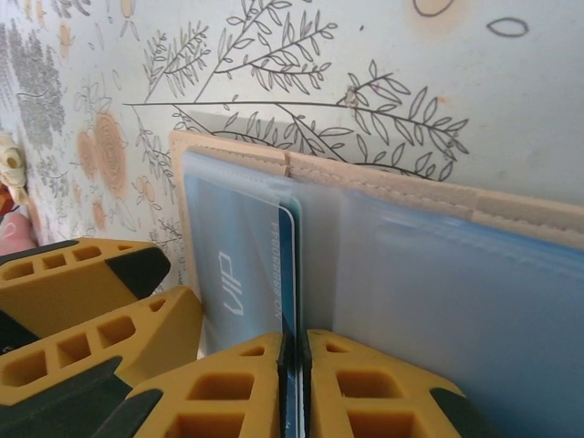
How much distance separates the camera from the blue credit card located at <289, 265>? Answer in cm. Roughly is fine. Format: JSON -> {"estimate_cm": 9}
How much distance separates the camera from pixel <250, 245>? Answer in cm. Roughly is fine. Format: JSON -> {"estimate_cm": 10}
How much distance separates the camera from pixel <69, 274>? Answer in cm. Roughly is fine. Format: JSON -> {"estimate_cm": 14}
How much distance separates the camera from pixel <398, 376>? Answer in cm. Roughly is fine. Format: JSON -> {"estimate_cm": 7}
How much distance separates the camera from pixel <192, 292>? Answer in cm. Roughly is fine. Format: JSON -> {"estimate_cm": 13}
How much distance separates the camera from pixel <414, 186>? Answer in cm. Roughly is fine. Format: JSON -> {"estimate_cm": 7}
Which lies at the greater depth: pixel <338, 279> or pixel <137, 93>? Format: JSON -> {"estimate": "pixel <137, 93>"}
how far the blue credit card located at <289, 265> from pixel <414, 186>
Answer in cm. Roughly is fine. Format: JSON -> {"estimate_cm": 4}
